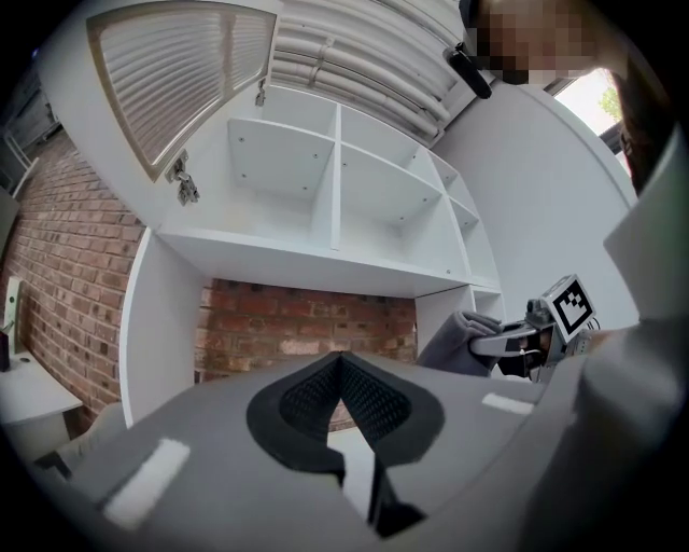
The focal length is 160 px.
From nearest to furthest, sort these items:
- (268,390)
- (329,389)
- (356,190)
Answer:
(268,390), (329,389), (356,190)

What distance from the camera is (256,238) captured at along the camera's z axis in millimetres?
209

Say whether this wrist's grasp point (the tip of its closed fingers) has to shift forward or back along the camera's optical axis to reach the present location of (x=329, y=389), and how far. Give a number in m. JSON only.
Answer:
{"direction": "back", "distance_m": 0.018}

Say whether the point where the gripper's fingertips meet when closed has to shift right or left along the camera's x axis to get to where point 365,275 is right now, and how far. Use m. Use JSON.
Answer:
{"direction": "right", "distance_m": 0.041}

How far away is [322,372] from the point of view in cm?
8.5

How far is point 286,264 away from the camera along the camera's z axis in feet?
0.906

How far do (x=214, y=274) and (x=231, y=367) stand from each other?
0.270 m

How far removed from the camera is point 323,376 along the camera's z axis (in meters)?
0.085

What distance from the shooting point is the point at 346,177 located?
1.482 ft

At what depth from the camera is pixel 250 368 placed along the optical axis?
398 millimetres

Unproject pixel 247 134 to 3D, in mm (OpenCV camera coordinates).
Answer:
(-235, -348, 294)

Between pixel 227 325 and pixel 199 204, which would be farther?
pixel 227 325

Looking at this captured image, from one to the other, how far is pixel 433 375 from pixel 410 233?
651mm

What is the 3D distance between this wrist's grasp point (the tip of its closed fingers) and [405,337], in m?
0.616

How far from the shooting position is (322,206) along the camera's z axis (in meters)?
0.361

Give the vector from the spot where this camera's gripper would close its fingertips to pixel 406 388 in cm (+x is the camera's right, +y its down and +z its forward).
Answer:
(2.0, -0.3, -5.0)

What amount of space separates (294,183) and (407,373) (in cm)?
55.8

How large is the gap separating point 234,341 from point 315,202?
477mm

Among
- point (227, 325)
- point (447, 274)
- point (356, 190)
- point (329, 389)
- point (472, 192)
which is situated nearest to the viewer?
point (329, 389)

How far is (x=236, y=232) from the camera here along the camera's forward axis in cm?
43.1

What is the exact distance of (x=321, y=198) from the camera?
15.26 inches

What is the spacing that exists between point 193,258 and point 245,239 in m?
0.153

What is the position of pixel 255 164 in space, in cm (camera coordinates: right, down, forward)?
(-25.0, -31.9, 38.7)

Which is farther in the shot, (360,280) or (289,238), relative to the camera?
(289,238)

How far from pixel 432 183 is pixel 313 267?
580 millimetres

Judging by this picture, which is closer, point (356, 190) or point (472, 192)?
point (356, 190)

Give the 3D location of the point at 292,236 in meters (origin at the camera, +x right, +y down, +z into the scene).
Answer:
(-0.157, -0.119, 0.495)
